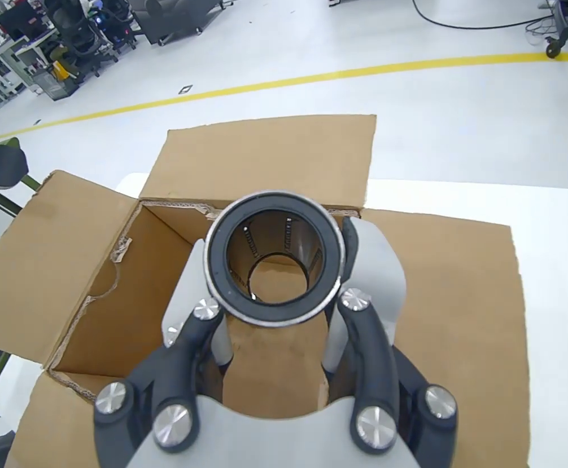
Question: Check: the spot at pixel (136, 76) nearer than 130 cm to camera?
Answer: no

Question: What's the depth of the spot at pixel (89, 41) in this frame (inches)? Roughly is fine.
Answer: The depth is 131 in.

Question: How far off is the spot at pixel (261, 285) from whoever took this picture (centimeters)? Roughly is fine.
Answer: Its depth is about 42 cm.

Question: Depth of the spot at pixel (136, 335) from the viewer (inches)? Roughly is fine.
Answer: I'd say 15 in.

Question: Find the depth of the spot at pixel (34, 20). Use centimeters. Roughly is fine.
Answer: I'd say 307 cm.

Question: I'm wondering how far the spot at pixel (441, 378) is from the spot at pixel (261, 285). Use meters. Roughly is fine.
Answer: ~0.29 m

